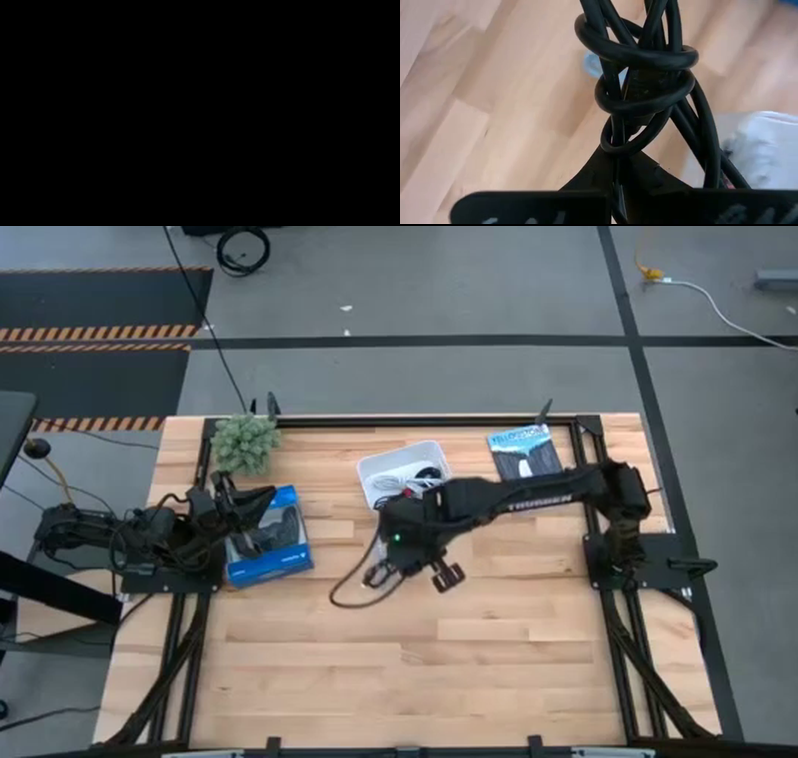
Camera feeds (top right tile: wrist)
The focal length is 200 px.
Q1. How far from the camera would you say the surface at (x=752, y=182) is?
(A) 11 inches (B) 18 inches (C) 6 inches (D) 31 inches
A1. A

Q2. What distance separates the surface at (x=710, y=58) from the camera?
(A) 7 inches (B) 10 inches
A2. B

Q3. Say how far the surface at (x=586, y=106) is from the surface at (x=504, y=23).
(A) 10 inches (B) 5 inches
A3. B

Q4. Say whether the surface at (x=586, y=106) is located less than 5 inches from the camera that shot this.
(A) Yes (B) No
A4. B

Q5. From this vantage point, how far off is the surface at (x=504, y=23)?
(A) 41 inches (B) 88 inches (C) 19 inches (D) 9 inches
A5. D

Q6. Measure how far the surface at (x=445, y=75) and the surface at (x=710, y=58) are from each other.
(A) 12 inches (B) 23 inches
A6. A

Q7. I'd like to know the distance between the surface at (x=557, y=29) and the surface at (x=752, y=182).
(A) 13 inches (B) 27 inches
A7. A

